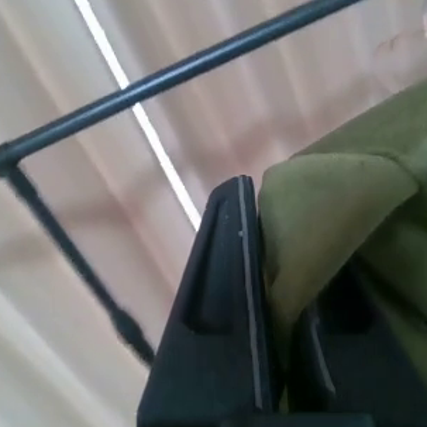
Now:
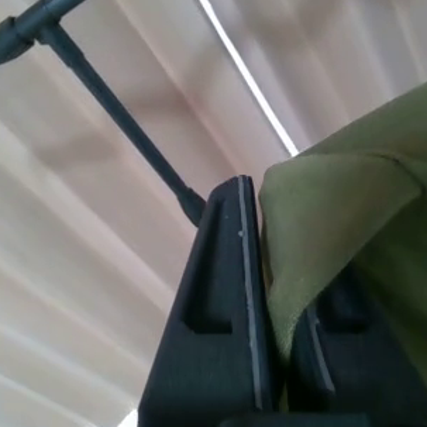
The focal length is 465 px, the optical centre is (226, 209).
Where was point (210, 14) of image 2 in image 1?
[154, 143]
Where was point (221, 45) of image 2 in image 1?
[161, 169]
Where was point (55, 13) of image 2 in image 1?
[15, 157]
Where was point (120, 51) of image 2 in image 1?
[66, 165]
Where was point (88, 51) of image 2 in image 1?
[34, 164]
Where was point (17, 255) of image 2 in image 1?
out of view
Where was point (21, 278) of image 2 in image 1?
out of view
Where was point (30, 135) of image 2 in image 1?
out of view
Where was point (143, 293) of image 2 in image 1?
[61, 394]
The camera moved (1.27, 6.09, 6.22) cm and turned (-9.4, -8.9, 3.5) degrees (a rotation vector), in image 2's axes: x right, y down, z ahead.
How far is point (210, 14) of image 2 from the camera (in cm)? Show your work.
Same point in image 1: (154, 143)
Lens distortion: small
Corrected for the turn = (154, 143) rotated by (9.4, 8.9, -3.5) degrees = (219, 66)
Disparity in y = 66 - 14 = 52 px
Pixels from centre = 66 - 209 = -143 px
Depth = (focal length · move down - pixels from centre · move ahead) / disparity = (465 · 6.09 - (-143) · 6.22) / 52 = (2831.85 - (-889.46)) / 52 = 3721.31 / 52 = 71.6 cm
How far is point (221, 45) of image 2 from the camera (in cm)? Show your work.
Same point in image 1: (161, 169)
Lens distortion: small
Corrected for the turn = (161, 169) rotated by (9.4, 8.9, -3.5) degrees = (228, 93)
Disparity in y = 93 - 45 = 48 px
Pixels from centre = 93 - 209 = -116 px
Depth = (focal length · move down - pixels from centre · move ahead) / disparity = (465 · 6.09 - (-116) · 6.22) / 48 = (2831.85 - (-721.52)) / 48 = 3553.37 / 48 = 74.0 cm
